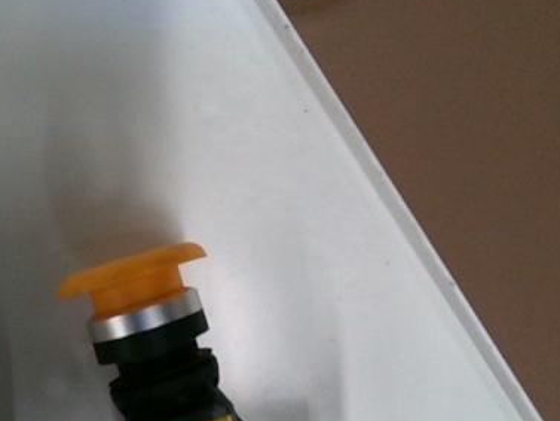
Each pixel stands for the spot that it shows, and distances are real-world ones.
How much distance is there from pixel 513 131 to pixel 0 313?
1.239 ft

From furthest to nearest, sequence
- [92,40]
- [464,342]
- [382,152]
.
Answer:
[382,152]
[464,342]
[92,40]

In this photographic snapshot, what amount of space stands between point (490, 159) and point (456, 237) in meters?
0.061

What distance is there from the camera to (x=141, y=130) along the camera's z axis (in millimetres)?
168

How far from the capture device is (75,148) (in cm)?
16.3

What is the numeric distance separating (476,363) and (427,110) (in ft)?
0.854

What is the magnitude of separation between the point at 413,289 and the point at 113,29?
0.395ft

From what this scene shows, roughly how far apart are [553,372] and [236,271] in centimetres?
33.4

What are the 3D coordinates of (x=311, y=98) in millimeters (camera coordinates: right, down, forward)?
(9, -34, 182)

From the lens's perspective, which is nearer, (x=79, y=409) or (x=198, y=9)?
(x=79, y=409)

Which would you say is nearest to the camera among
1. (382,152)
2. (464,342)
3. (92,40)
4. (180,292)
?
(180,292)

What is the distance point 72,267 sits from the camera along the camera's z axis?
0.520 ft

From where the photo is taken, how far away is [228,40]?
0.582ft

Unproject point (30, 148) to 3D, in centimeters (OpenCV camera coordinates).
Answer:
(-7.1, -1.8, 15.9)

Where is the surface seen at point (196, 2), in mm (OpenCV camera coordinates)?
(-25, -61, 176)

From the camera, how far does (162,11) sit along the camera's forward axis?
0.173m

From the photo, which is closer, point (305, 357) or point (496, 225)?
point (305, 357)

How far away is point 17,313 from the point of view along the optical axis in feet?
0.502

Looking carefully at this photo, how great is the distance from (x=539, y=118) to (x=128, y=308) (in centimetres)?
38.5

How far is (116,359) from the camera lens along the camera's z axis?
0.132 metres

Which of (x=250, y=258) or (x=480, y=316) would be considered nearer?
(x=250, y=258)

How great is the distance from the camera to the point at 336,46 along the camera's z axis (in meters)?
0.409

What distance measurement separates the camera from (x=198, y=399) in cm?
13.4
